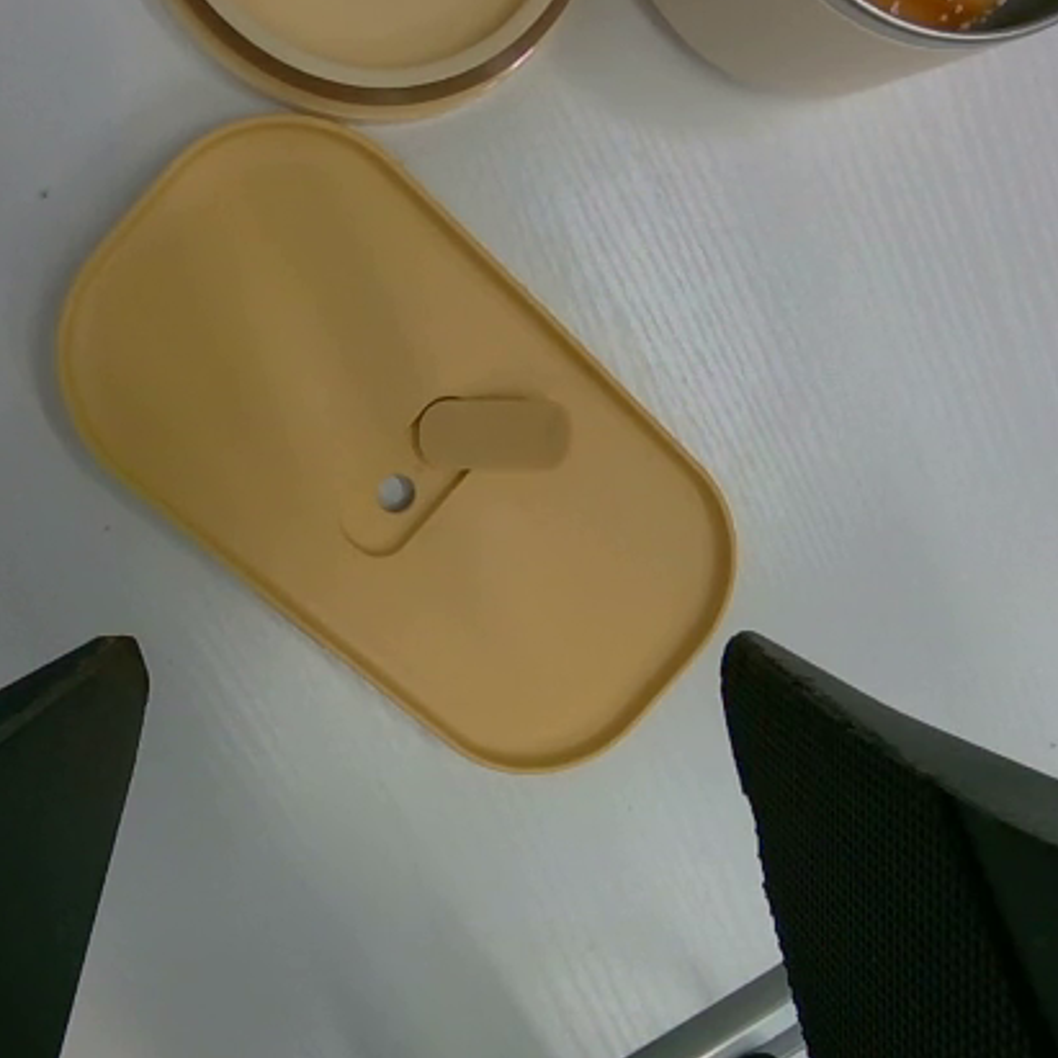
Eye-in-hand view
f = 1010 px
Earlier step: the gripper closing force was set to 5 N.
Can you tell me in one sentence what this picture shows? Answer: A tan rounded rectangular lid with a small flap and a hole lies on a pale surface between two dark gripper fingers, with part of a round tan object and a container with something orange inside at the top.
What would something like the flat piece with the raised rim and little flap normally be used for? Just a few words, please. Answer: Covering a container
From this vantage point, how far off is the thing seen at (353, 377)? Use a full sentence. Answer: Relative to the camera, the thing seen at (353, 377) sits at a depth of 25.4 centimeters.
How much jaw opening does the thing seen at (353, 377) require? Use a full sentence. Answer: The real width of the thing seen at (353, 377) is roughly 10.3 centimeters.
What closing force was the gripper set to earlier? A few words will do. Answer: 5 N
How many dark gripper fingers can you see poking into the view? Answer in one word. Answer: Two
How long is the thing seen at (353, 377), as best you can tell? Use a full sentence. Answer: The maximum extent of the thing seen at (353, 377) is roughly 18.9 centimeters.
